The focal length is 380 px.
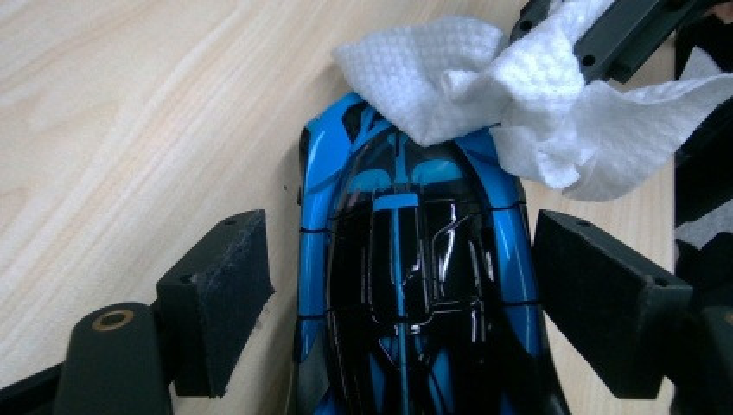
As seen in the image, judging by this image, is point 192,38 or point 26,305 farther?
point 192,38

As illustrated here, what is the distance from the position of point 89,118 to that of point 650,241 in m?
0.23

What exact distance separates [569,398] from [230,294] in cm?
12.5

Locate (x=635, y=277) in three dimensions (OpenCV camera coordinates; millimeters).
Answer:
(44, 12, 61)

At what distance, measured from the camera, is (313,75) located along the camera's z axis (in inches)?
6.46

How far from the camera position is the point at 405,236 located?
0.08m

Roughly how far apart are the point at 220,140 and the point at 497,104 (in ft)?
0.33

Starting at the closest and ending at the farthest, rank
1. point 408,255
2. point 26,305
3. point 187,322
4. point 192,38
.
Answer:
point 187,322
point 408,255
point 26,305
point 192,38

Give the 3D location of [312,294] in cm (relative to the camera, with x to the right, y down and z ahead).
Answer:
(-1.3, 2.1, 9.1)

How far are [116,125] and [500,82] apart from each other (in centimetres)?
13.0

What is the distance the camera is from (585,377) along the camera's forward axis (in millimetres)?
134

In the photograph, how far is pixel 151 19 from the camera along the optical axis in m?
0.16

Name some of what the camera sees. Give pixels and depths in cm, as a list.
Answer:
- blue toy car (407, 286): 8.0 cm

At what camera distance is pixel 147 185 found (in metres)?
0.13

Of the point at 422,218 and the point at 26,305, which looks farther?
the point at 26,305

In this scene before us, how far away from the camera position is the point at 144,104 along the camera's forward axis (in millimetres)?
140

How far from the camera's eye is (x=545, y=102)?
0.08 m

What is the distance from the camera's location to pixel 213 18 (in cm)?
16.5
